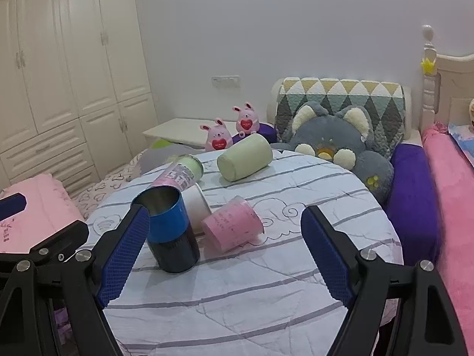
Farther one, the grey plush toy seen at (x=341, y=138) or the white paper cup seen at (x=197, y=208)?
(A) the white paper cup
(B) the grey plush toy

B

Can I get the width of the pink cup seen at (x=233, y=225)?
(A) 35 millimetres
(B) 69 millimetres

B

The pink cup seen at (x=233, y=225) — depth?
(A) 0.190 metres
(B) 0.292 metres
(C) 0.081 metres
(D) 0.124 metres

B

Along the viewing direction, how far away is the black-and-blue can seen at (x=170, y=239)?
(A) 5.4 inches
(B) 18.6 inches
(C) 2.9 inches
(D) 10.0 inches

D

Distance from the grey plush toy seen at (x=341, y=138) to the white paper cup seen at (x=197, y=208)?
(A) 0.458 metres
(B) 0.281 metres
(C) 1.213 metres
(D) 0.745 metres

D

